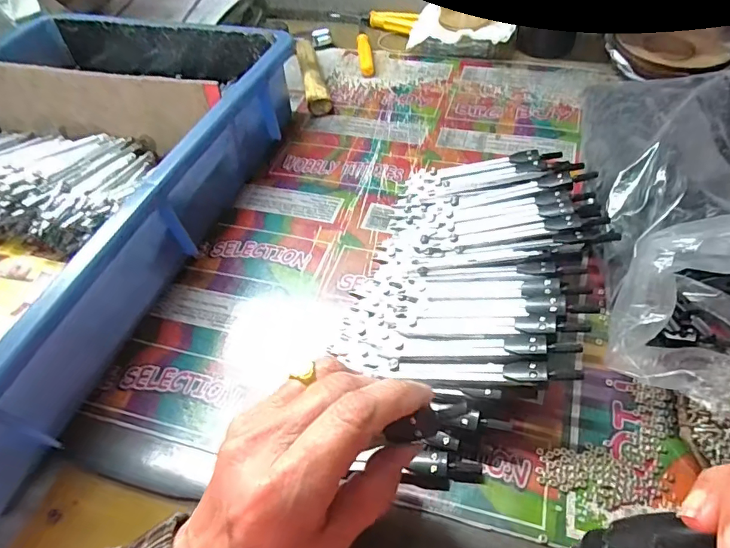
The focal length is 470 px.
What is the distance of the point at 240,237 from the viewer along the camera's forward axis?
39.0 centimetres

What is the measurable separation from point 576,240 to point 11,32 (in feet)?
1.82

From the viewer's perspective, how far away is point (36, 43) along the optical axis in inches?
19.55

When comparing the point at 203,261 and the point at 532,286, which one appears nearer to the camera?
the point at 532,286

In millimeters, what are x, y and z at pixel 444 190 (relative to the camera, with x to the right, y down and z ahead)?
(64, -66, 366)

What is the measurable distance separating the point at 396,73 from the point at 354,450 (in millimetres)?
444

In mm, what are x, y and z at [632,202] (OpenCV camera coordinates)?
(177, -47, 293)

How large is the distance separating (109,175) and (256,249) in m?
0.14

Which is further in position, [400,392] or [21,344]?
[21,344]

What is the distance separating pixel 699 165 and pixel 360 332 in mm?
243

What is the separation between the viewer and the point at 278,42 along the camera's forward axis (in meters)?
0.42

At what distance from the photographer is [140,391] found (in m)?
0.32

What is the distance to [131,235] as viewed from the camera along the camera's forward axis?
0.997 feet

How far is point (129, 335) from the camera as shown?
0.34 m

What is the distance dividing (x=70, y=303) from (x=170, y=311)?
8.4cm

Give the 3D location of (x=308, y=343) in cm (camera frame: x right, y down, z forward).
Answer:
(-3.6, 4.6, 31.5)

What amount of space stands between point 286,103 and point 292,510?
393 millimetres

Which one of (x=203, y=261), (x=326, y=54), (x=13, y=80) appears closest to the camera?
(x=203, y=261)

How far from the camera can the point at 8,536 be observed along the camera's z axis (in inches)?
10.84

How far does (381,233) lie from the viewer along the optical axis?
1.222 feet

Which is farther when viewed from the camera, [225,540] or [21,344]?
[21,344]

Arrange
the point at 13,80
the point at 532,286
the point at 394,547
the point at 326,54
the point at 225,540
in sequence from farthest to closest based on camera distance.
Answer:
the point at 326,54 > the point at 13,80 > the point at 532,286 > the point at 394,547 > the point at 225,540

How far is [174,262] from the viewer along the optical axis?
363 millimetres
